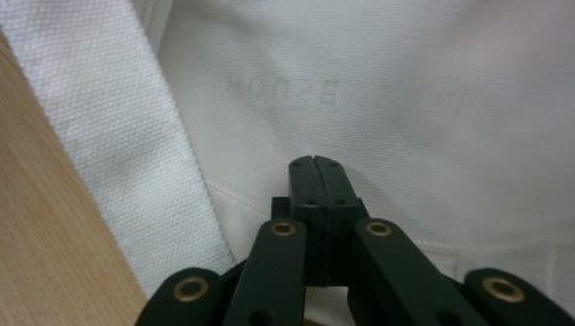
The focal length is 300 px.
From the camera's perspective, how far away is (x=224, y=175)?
0.120 metres

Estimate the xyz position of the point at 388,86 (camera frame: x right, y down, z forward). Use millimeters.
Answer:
(36, -27, 105)

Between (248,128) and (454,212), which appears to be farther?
(248,128)

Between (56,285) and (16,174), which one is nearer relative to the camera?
(56,285)

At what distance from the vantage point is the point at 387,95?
0.106 m

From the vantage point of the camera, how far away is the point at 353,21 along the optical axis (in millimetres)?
108

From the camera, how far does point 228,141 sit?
0.124 m

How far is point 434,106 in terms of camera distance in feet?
0.330

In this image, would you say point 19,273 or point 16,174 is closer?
point 19,273

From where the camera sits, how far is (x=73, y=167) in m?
0.125

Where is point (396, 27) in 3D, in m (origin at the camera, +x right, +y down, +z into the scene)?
(0.038, -0.047, 0.103)

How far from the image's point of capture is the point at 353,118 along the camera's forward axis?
4.34 inches

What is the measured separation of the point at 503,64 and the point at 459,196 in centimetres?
4.4

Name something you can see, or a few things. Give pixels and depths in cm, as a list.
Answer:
- white fabric [407,102]: 10.3 cm

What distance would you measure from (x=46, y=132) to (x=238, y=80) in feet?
0.304

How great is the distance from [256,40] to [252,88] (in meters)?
0.022

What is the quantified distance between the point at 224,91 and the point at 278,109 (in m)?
0.028

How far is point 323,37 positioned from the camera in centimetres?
11.4
